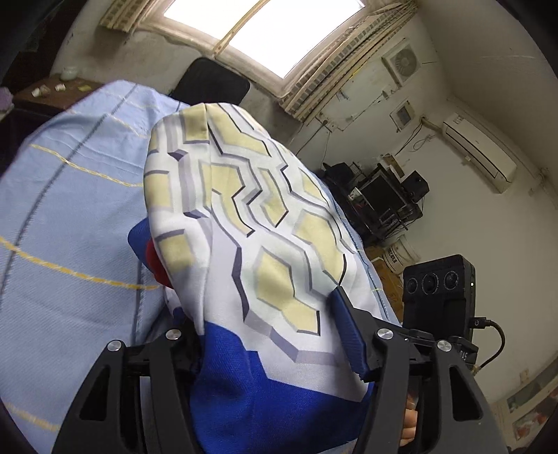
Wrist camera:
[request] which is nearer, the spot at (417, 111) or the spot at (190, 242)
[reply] The spot at (190, 242), by the look of it.
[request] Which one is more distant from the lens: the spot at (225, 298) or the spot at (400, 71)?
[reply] The spot at (400, 71).
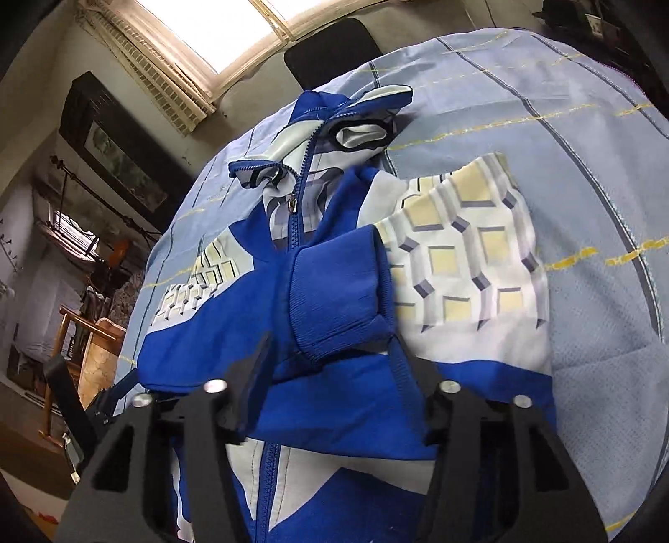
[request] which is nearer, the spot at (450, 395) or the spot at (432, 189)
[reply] The spot at (450, 395), by the look of it.
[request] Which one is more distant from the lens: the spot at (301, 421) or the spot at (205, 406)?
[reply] The spot at (301, 421).
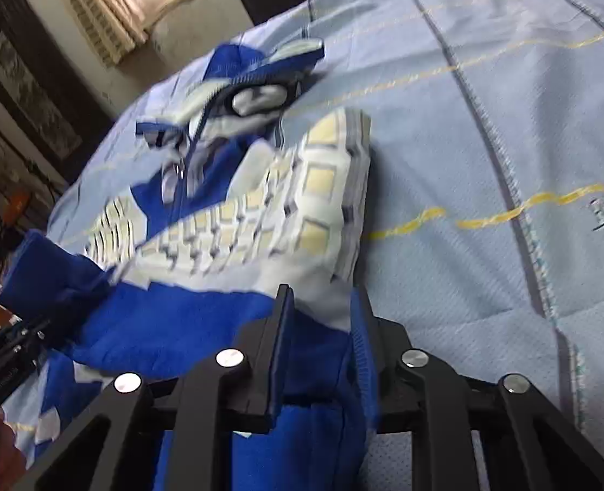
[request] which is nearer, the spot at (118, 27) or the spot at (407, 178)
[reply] The spot at (407, 178), by the look of it.
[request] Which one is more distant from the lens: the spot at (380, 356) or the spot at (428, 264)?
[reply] The spot at (428, 264).
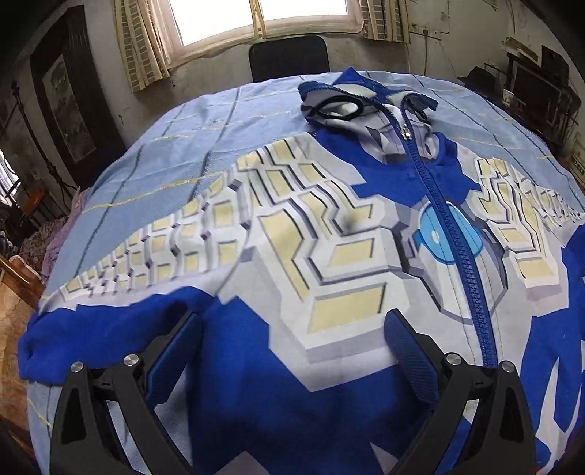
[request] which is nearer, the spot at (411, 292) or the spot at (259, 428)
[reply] The spot at (259, 428), by the look of it.
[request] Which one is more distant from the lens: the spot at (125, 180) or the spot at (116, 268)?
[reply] The spot at (125, 180).
